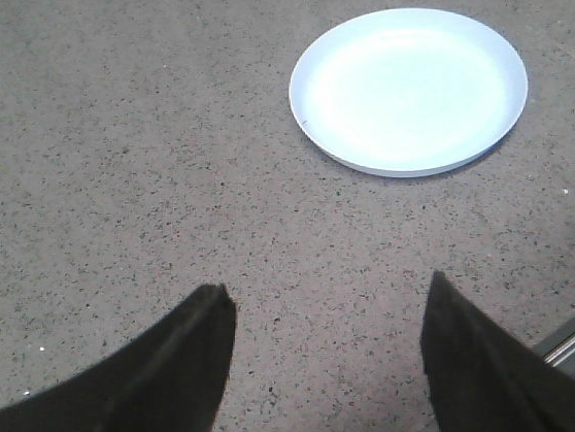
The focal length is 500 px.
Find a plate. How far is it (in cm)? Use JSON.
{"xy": [404, 92], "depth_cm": 41.0}
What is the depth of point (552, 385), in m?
0.077
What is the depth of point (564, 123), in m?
0.381
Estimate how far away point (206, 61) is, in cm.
46.8
